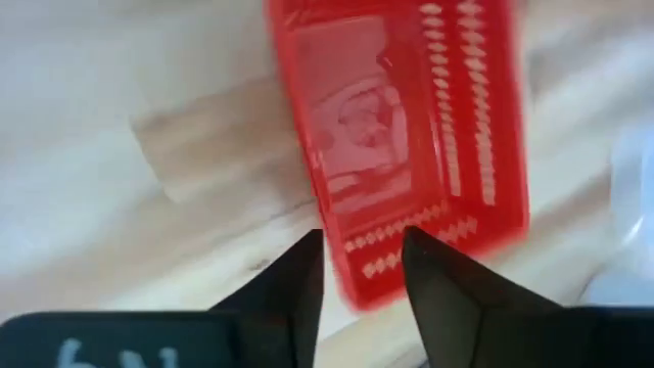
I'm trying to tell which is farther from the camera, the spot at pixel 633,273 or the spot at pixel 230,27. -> The spot at pixel 633,273.
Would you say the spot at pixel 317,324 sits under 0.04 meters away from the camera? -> No.
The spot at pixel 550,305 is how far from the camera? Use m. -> ~0.060 meters.
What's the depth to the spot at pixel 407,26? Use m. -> ~0.195 meters.
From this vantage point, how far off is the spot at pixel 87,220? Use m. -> ~0.174 meters.
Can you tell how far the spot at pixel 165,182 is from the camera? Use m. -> ~0.183 meters.
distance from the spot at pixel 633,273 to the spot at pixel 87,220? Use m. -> ~0.472 meters.
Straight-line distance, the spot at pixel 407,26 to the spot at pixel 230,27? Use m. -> ~0.102 meters.
